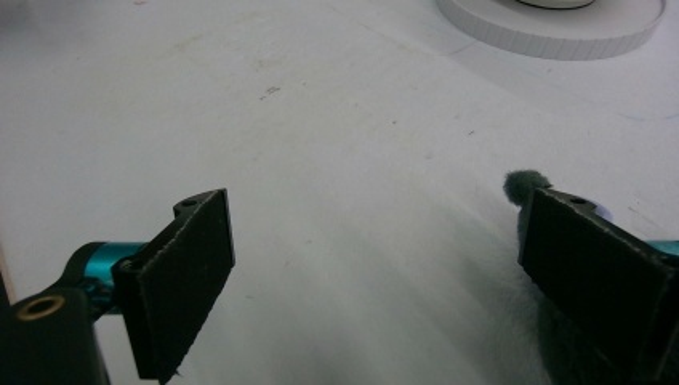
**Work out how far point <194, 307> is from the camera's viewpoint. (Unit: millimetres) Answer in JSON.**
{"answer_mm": 78}

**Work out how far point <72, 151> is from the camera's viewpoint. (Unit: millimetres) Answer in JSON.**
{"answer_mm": 199}

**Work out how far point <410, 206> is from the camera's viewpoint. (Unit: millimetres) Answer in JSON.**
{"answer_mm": 169}

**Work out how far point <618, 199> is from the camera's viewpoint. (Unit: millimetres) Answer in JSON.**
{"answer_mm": 168}

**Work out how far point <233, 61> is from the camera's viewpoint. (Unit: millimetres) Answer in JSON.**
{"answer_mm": 247}

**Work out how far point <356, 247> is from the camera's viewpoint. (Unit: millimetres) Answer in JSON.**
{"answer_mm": 157}

